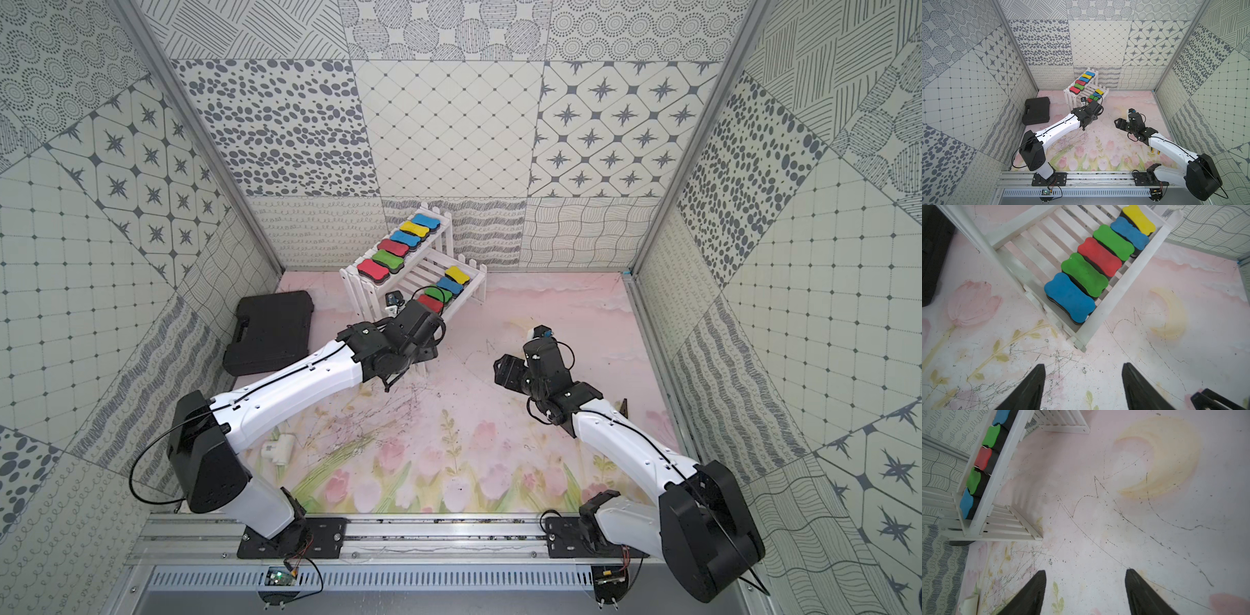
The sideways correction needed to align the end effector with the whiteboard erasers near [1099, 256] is 2.4 cm to the right.
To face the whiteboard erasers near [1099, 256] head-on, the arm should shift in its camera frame up.
